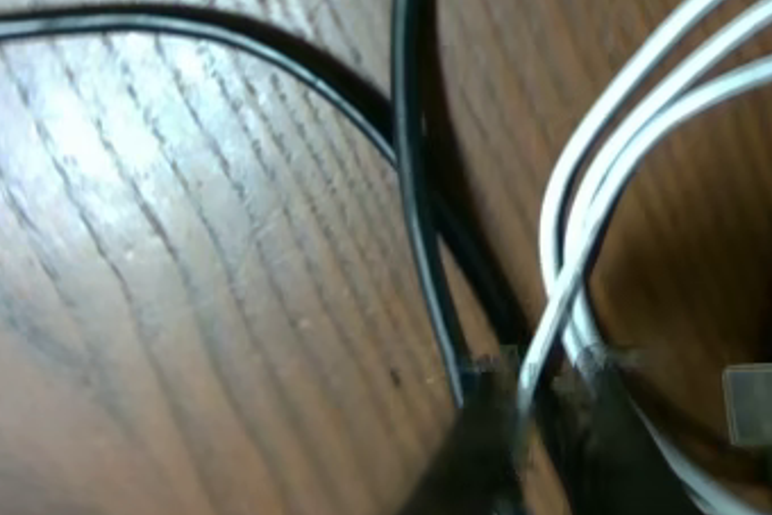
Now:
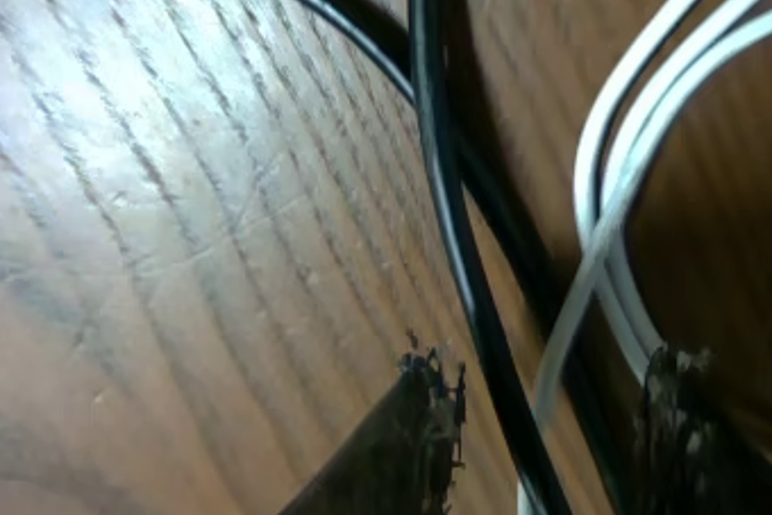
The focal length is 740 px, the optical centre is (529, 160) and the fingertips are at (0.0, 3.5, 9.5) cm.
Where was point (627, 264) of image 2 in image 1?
[588, 309]
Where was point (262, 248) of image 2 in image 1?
[257, 296]
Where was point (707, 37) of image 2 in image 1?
[655, 105]
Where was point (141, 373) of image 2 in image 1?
[143, 413]
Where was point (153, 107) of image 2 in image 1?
[160, 170]
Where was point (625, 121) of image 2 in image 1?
[584, 179]
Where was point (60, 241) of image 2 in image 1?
[70, 291]
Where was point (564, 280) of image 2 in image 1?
[531, 322]
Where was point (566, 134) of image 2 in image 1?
[531, 191]
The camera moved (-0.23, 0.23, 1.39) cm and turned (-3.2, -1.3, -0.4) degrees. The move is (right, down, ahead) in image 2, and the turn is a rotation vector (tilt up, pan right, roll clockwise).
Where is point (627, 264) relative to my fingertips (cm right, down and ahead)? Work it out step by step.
Match in image 1: (588, 309)
Lens distortion: small
With the camera's turn undone = (588, 309) rotated by (3.2, 1.3, 0.4) degrees = (603, 267)
Parallax in x = 603 − 627 = -24 px
Pixels from centre = 603 − 529 = 74 px
Depth = (focal length × move right − pixels from centre × move ahead) ÷ parallax = (740 × (-0.23) − 74 × 1.39) ÷ (-24) = (-170.2 − 102.86) ÷ (-24) = -273.06 ÷ (-24) = 11.4 cm
Right of the camera = (x − centre x) × depth ÷ focal length = (627 − 529) × 11.4 ÷ 740 = 1.5 cm
Down from the camera = (y − centre y) × depth ÷ focal length = (264 − 160) × 11.4 ÷ 740 = 1.6 cm
From the fingertips = (right, down, depth) − fingertips = (1.5, 1.6, 11.4) − (0.0, 3.5, 9.5) = (1.5, -1.9, 1.9) cm
Between the fingers? no
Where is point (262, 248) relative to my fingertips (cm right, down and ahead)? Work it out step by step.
Match in image 1: (257, 296)
Lens distortion: small
With the camera's turn undone = (257, 296) rotated by (3.2, 1.3, 0.4) degrees = (277, 251)
Parallax in x = 277 − 262 = 15 px
Pixels from centre = 277 − 529 = -252 px
Depth = (focal length × move right − pixels from centre × move ahead) ÷ parallax = (740 × (-0.23) − (-252) × 1.39) ÷ 15 = (-170.2 − (-350.28)) ÷ 15 = 180.08 ÷ 15 = 12.0 cm
Right of the camera = (x − centre x) × depth ÷ focal length = (262 − 529) × 12.0 ÷ 740 = -4.3 cm
Down from the camera = (y − centre y) × depth ÷ focal length = (248 − 160) × 12.0 ÷ 740 = 1.4 cm
From the fingertips = (right, down, depth) − fingertips = (-4.3, 1.4, 12.0) − (0.0, 3.5, 9.5) = (-4.3, -2.1, 2.5) cm
Between the fingers? no
